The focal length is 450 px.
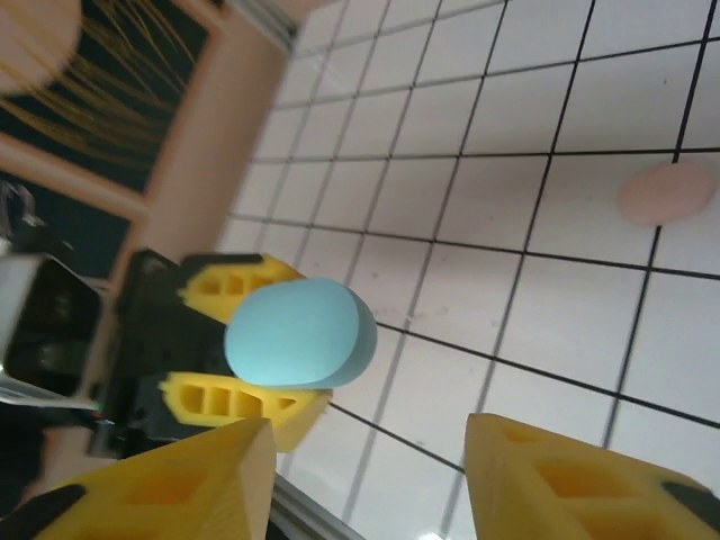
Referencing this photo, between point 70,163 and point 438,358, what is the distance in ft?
1.928

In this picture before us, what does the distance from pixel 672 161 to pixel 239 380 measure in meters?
0.371

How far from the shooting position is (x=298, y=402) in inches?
6.65

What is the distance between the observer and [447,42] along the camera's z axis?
21.66 inches

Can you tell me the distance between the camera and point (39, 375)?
14.6 centimetres

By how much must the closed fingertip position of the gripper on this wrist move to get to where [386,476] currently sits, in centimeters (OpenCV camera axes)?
(2.4, 15.9, 33.1)

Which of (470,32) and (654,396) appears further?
(470,32)

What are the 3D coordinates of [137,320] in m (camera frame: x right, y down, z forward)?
(-0.099, 0.020, 0.197)

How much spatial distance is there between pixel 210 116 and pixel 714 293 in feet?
2.462

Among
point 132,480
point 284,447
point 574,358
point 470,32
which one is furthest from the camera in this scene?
point 470,32

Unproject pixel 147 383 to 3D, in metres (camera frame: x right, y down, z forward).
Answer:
(-0.086, 0.044, 0.180)

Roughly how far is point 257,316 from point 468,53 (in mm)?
479

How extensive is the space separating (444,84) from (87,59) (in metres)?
0.513

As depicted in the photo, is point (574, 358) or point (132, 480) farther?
point (574, 358)

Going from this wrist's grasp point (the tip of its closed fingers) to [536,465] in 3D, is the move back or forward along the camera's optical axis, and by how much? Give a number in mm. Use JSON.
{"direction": "back", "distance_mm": 25}

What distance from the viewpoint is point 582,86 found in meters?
0.419

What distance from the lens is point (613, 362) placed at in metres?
0.335

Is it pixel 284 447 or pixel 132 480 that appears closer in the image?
pixel 132 480

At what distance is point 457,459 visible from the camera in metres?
0.387

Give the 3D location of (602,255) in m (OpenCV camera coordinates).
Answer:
(0.199, -0.015, 0.363)

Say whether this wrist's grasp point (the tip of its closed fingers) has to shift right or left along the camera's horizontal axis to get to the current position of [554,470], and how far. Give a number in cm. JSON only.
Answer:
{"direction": "right", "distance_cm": 2.8}

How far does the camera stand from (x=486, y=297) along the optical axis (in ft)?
1.365

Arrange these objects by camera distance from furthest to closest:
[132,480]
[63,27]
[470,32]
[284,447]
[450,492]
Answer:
[63,27] → [470,32] → [450,492] → [284,447] → [132,480]

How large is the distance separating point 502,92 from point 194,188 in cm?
53.4

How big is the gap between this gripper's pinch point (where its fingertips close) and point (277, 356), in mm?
76

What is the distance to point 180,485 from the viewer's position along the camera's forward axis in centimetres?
7.1

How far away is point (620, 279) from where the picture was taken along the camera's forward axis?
0.349m
